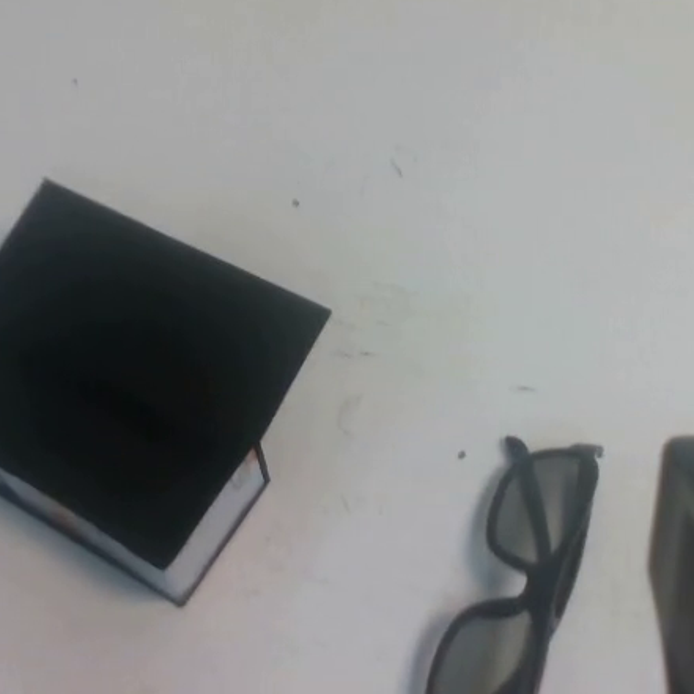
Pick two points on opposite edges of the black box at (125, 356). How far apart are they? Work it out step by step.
Actual size ≈ 13.7 cm
Opposite edges: (30, 511), (191, 249)
Apparent size = √((191 − 30)² + (511 − 249)²) = 308 px
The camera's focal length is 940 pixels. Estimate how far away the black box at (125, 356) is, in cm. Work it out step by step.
Depth = focal length × actual size ÷ apparent size = 940 × 13.7 ÷ 308 = 41.8 cm
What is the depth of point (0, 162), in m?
0.553
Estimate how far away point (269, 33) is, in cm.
60.7
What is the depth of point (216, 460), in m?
0.399
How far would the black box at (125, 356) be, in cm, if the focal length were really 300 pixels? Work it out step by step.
Depth = focal length × actual size ÷ apparent size = 300 × 13.7 ÷ 308 = 13.3 cm
